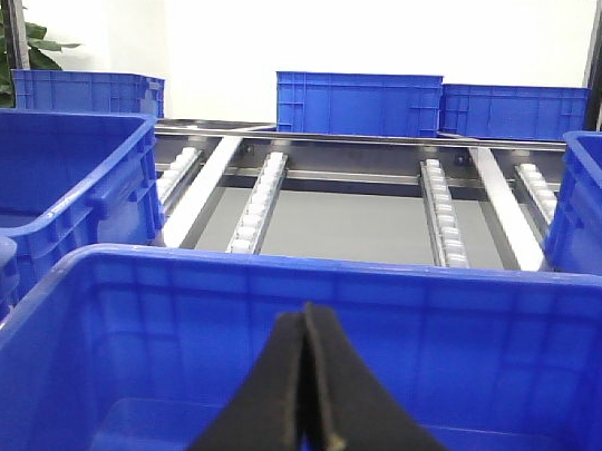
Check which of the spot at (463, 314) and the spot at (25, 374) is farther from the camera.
It would be the spot at (463, 314).
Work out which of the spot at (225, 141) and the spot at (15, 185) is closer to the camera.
The closer one is the spot at (15, 185).
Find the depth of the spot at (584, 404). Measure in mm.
It's about 444 mm away.
